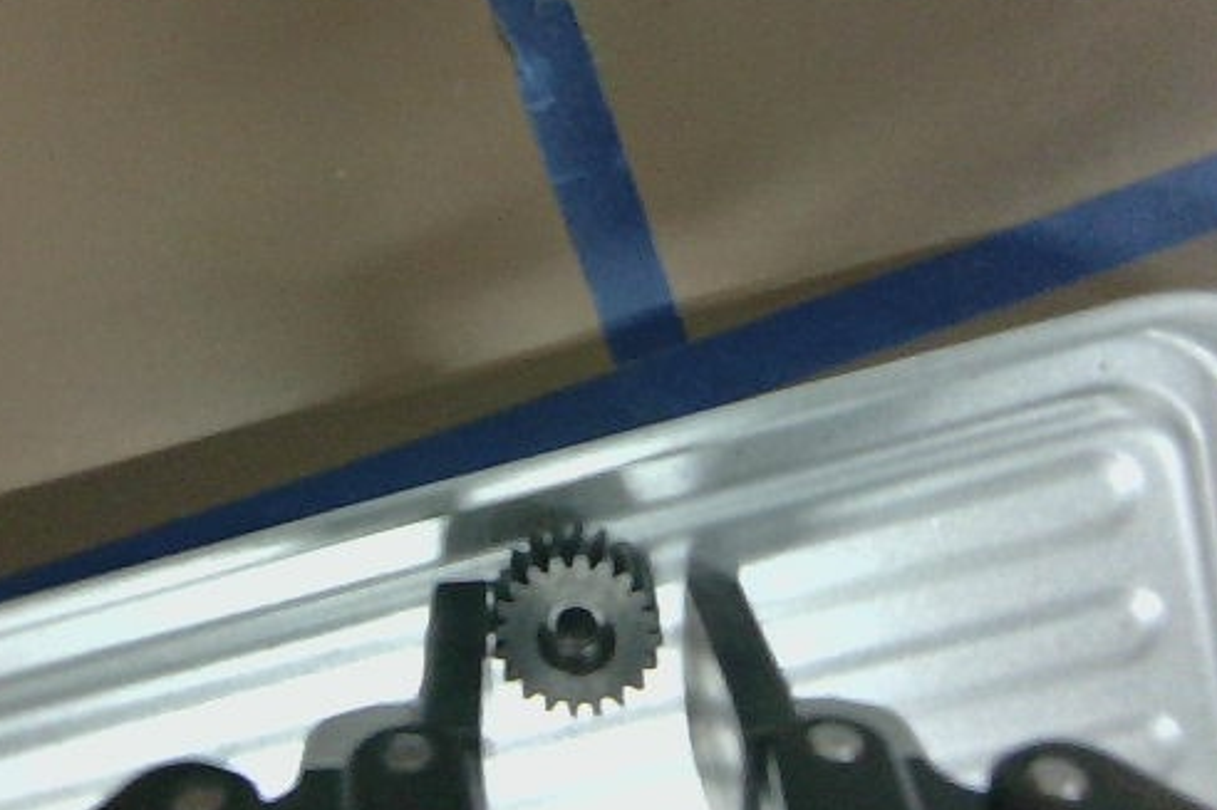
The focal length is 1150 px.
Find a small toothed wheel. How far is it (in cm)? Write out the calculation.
Position in the image: (578, 630)
Endpoints: (578, 528), (578, 707)
Apparent size = 707 - 528 = 179 px
Real size: about 2.2 cm
Distance from the camera = focal length * real size / apparent size = 1150 * 2.2 / 179 = 14.1 cm
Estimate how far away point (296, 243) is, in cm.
14.8
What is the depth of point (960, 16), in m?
0.142
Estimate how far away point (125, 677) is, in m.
0.158
